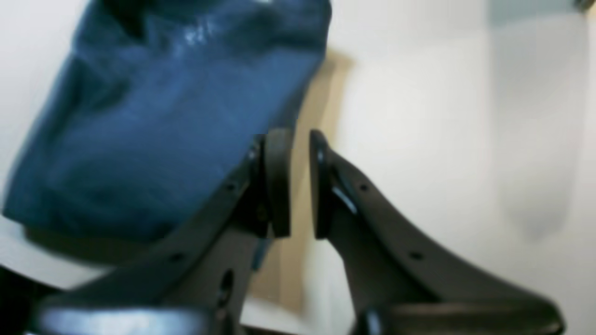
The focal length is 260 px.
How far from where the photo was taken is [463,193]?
0.205 meters

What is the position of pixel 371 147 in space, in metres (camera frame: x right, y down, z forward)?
(0.061, -0.017, 0.214)

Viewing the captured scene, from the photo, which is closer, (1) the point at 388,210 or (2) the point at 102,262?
(1) the point at 388,210

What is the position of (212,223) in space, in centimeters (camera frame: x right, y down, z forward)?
(-2.3, 1.5, 6.8)

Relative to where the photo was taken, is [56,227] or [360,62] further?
[360,62]

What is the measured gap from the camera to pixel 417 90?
231mm

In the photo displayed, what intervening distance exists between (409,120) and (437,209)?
78 mm

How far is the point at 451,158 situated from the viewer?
213 mm

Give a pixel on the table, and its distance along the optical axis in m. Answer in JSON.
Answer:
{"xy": [419, 116], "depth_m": 0.223}

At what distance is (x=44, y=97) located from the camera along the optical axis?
21.9 centimetres

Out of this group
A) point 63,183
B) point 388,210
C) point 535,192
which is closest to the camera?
point 388,210

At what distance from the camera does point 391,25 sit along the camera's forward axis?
25.0cm

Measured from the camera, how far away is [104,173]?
159 millimetres

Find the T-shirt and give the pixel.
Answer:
[158,116]

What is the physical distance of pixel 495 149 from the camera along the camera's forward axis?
8.53 inches

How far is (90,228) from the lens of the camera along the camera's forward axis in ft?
0.525

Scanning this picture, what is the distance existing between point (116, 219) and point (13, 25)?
0.251 meters

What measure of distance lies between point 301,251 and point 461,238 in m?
0.124

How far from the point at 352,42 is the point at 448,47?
93mm
